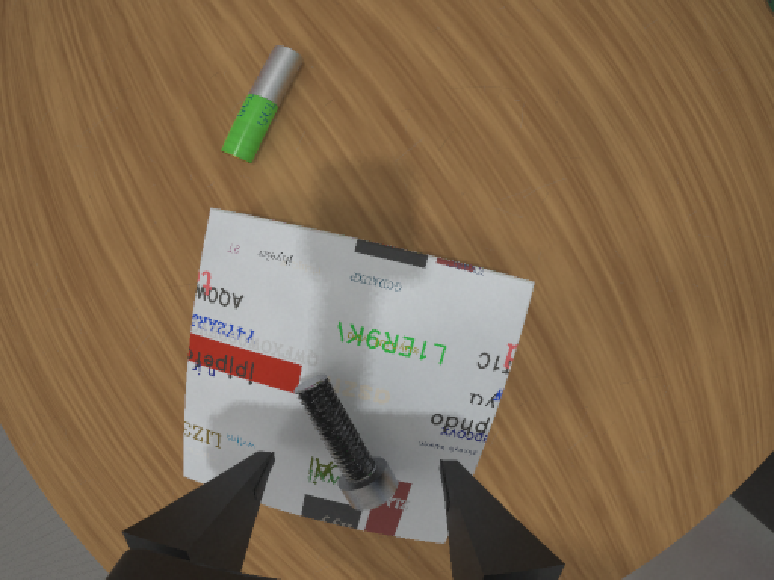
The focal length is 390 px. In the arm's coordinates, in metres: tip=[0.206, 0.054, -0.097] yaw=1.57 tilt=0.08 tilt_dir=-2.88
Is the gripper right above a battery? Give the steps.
Battery: at (262, 103)
Spot straight below the gripper: (356, 458)
Gap right in the image ≈ -0.042 m
Gap up in the image ≈ 0.128 m
Image right, in the arm's axes = (cos(yaw), sin(yaw)) = (cos(1.57), sin(1.57)) = (0.001, 1.000)
Image up, in the arm's axes = (-sin(yaw), cos(yaw)) = (-1.000, 0.001)
Move = gap right * image right + gap up * image up = -0.042 * (0.001, 1.000) + 0.128 * (-1.000, 0.001) = (-0.128, -0.042) m
Goal = tip + move = (0.206, 0.054) + (-0.128, -0.042) = (0.078, 0.012) m
Distance to move = sqrt((-0.128)^2 + (-0.042)^2) = 0.135 m
Lined up (within 0.02 m)? 0.135 >= 0.02, so no
